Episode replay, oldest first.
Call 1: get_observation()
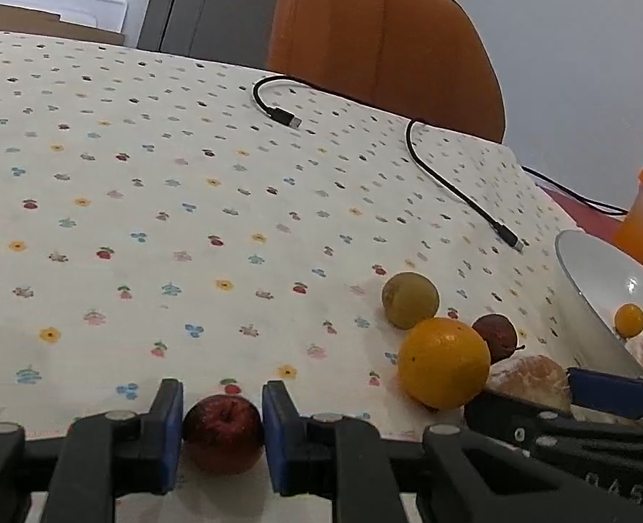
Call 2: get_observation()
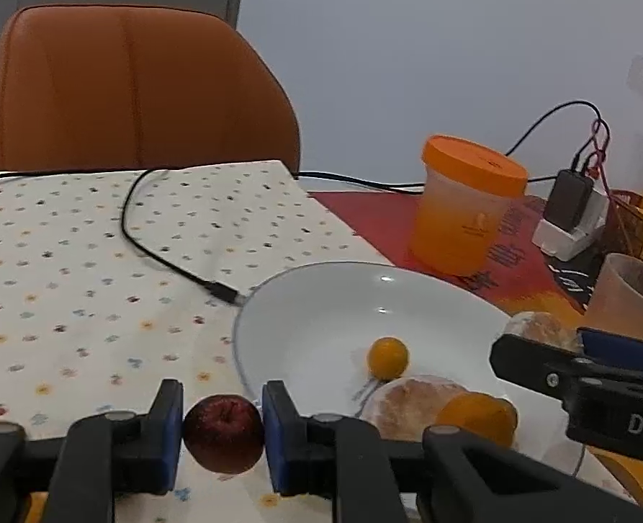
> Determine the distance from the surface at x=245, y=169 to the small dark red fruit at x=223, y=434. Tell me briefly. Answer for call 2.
Somewhere around 17.9 inches.
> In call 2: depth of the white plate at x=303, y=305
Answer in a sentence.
That's 12.6 inches.
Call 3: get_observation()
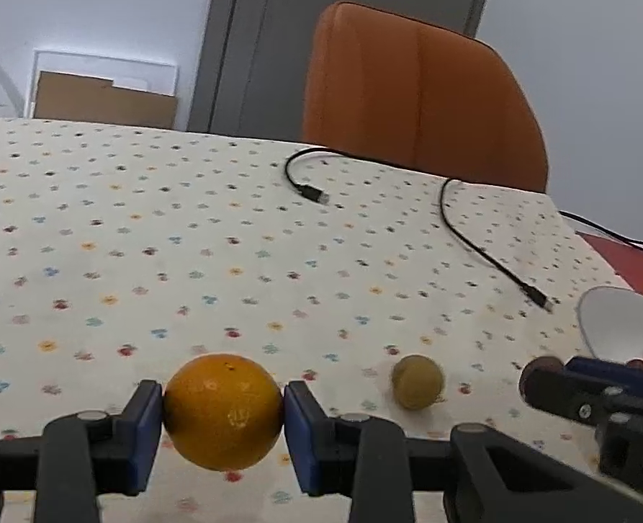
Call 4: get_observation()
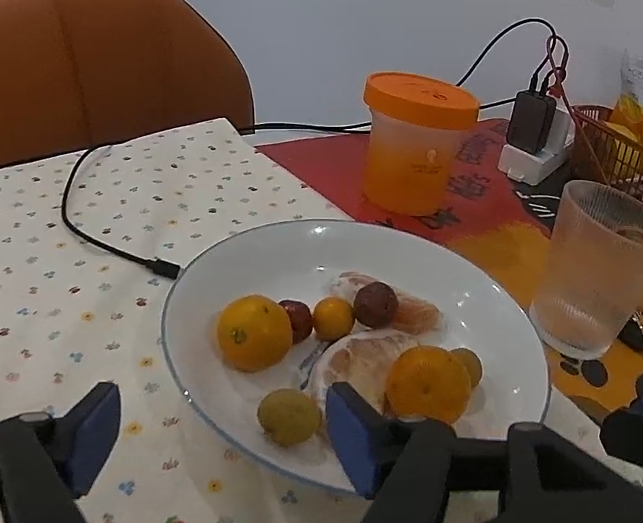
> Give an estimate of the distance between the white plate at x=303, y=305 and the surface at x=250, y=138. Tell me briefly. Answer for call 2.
About 18.7 inches apart.
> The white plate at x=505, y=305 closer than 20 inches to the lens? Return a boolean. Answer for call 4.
True
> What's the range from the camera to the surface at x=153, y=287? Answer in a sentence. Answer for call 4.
Its depth is about 12.8 inches.
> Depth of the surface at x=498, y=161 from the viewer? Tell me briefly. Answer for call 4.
24.4 inches.
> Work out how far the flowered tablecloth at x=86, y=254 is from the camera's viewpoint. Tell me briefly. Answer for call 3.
Close to 11.1 inches.
